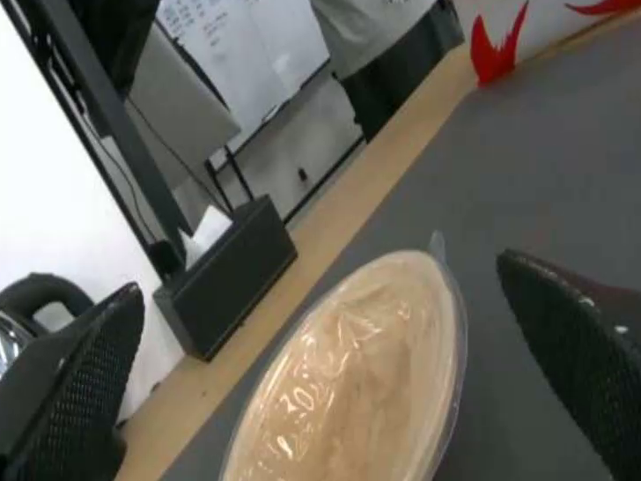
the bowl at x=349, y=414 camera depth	28.7 centimetres
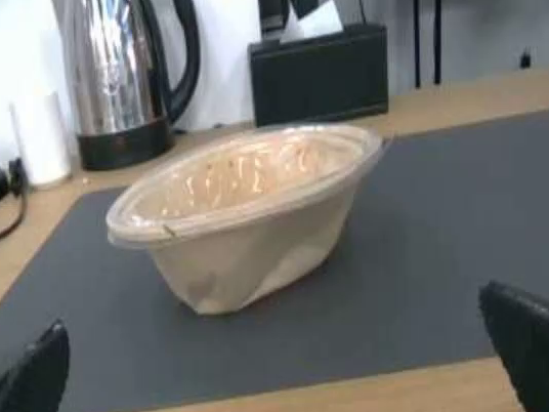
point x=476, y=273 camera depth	34.8 centimetres
